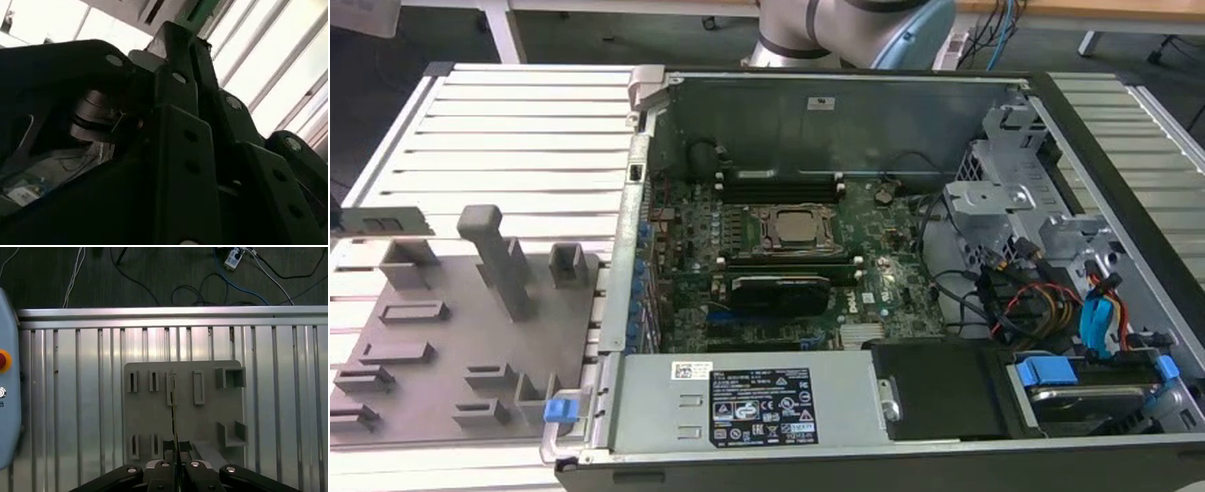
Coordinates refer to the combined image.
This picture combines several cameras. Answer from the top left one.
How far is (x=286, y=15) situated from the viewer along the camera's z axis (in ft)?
1.179

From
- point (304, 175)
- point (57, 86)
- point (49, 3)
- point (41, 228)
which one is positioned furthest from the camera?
point (49, 3)

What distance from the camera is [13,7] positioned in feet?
1.177

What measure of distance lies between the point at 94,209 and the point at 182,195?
1.6 cm

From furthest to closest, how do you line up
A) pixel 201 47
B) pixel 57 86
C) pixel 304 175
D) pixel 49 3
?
pixel 49 3
pixel 201 47
pixel 304 175
pixel 57 86

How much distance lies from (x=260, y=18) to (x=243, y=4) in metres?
0.020

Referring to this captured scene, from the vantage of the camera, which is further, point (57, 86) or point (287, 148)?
point (287, 148)

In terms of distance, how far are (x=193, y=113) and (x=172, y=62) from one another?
2.5 cm

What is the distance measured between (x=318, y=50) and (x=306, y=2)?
0.163 ft

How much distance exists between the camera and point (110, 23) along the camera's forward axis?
0.366m

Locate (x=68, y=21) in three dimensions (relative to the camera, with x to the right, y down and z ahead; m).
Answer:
(-0.084, -0.089, 0.366)

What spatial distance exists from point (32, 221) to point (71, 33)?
32.6 centimetres

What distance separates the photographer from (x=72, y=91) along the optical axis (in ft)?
0.339

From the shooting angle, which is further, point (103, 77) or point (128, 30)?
point (128, 30)

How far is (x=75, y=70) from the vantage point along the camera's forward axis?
10.3 cm

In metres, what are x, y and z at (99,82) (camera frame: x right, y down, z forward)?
(-0.016, -0.010, 0.108)

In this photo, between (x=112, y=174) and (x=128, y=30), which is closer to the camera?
(x=112, y=174)

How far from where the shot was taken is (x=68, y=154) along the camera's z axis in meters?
0.113

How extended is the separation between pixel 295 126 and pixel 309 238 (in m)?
0.366

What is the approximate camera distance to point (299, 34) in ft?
1.214

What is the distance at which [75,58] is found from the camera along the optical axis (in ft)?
0.351

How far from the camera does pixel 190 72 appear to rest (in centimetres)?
13.2

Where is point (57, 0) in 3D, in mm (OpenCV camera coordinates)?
(-91, -105, 354)
